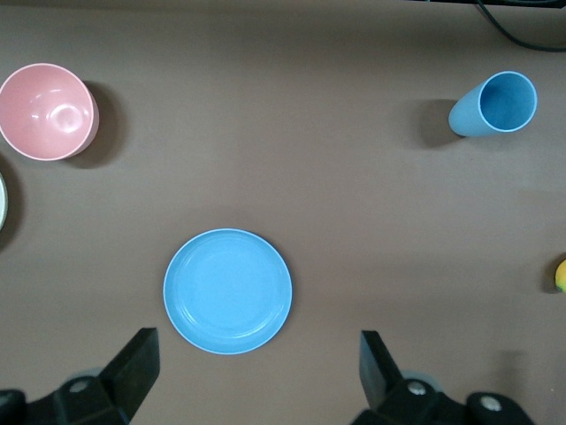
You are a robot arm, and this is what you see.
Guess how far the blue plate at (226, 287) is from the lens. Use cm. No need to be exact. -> 55 cm
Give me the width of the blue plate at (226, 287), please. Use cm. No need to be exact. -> 20 cm
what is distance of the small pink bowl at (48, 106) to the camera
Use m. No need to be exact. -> 0.52 m
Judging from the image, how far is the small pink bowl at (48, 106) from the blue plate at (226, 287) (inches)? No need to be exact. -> 15 in
